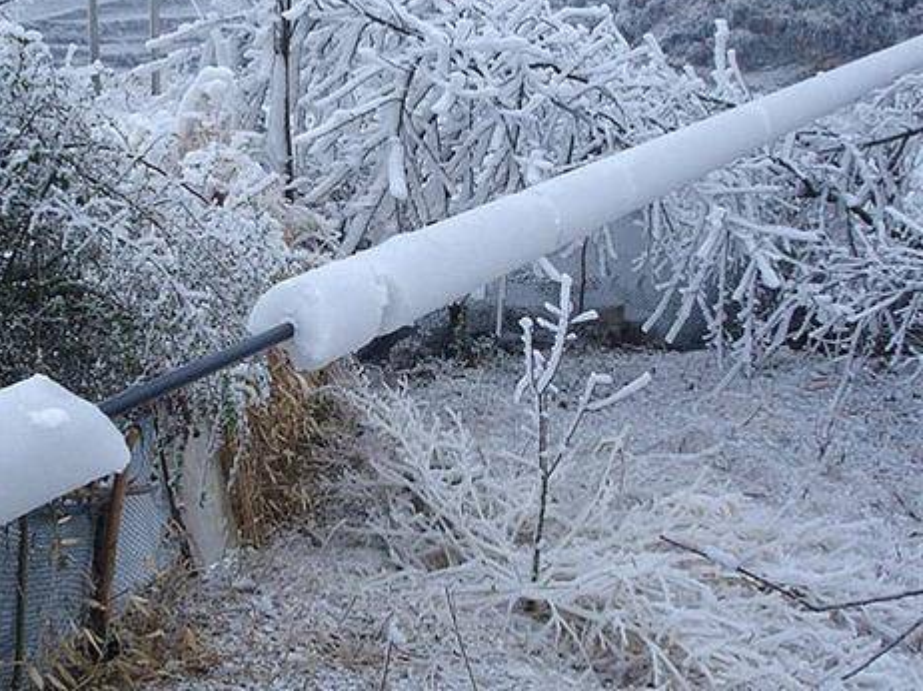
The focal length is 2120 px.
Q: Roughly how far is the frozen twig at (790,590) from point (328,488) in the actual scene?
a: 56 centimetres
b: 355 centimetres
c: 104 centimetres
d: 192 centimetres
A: c: 104 centimetres
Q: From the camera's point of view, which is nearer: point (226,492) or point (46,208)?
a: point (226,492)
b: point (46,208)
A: b: point (46,208)
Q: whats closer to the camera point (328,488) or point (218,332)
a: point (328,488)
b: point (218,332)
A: b: point (218,332)
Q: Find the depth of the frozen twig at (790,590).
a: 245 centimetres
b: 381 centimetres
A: b: 381 centimetres
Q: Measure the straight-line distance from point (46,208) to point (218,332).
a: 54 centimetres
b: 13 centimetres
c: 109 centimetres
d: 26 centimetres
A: a: 54 centimetres
